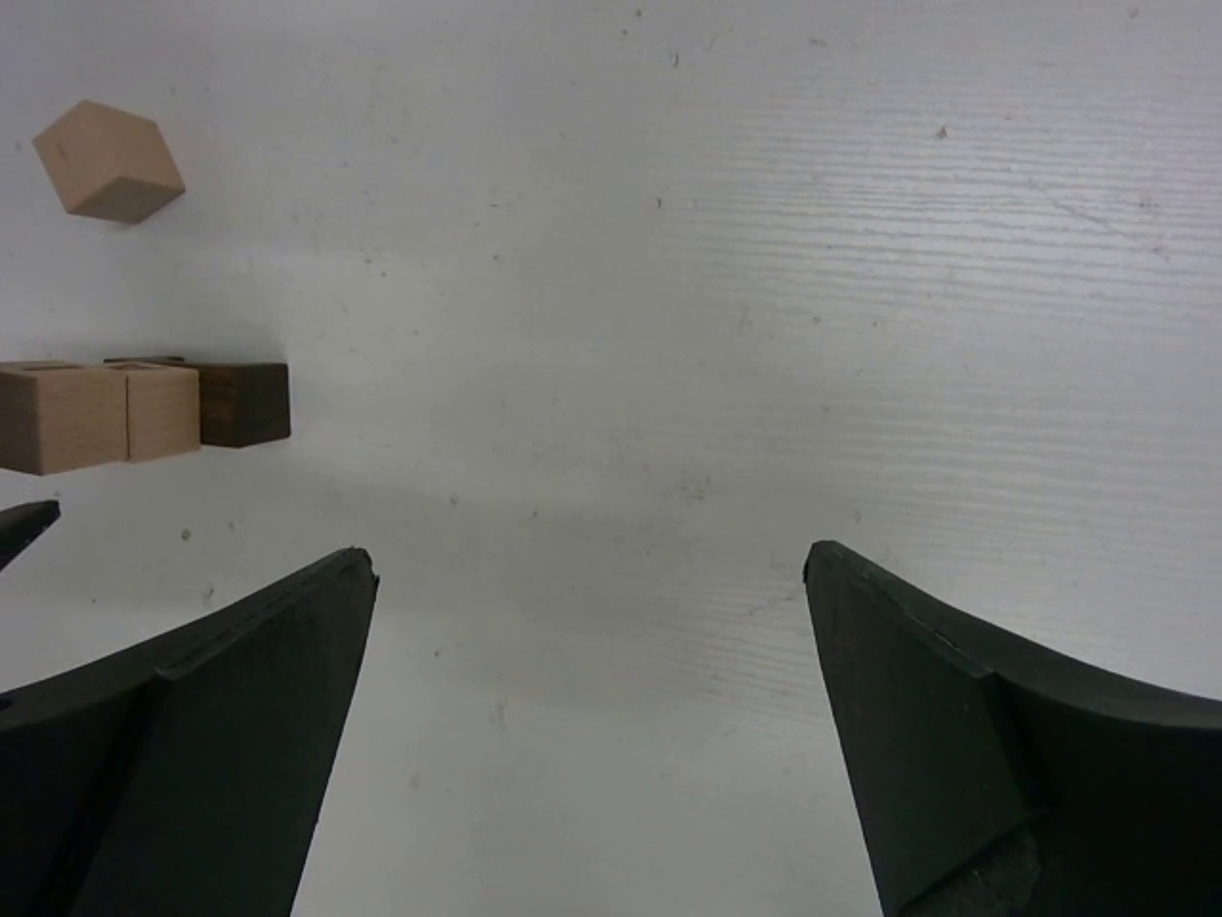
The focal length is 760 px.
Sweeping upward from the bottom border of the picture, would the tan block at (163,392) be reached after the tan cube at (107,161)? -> no
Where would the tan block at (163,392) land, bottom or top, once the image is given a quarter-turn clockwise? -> top
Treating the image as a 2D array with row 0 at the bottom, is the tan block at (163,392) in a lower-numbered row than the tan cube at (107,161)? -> yes
